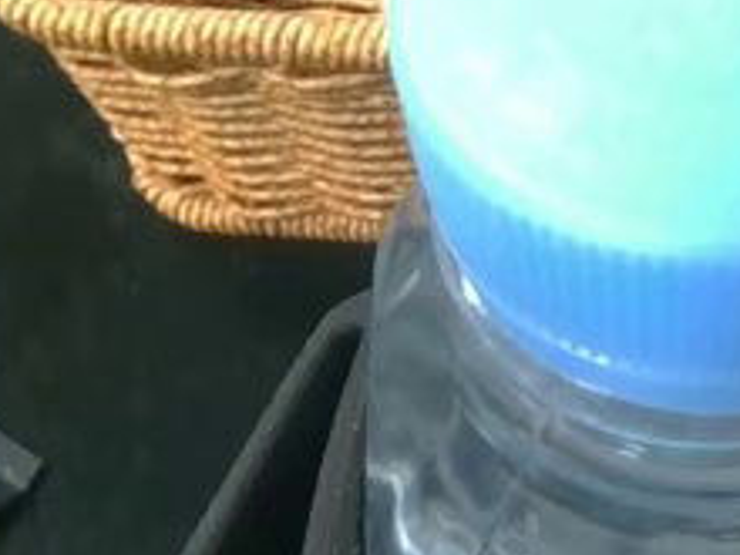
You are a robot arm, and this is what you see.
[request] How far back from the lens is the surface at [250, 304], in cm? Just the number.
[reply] 25.1
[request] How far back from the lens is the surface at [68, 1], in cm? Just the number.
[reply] 21.1
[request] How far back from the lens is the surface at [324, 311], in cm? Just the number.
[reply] 24.5
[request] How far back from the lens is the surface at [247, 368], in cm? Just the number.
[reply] 24.4
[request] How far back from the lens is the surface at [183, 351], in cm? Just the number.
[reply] 25.0
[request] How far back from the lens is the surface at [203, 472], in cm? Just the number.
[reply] 23.4
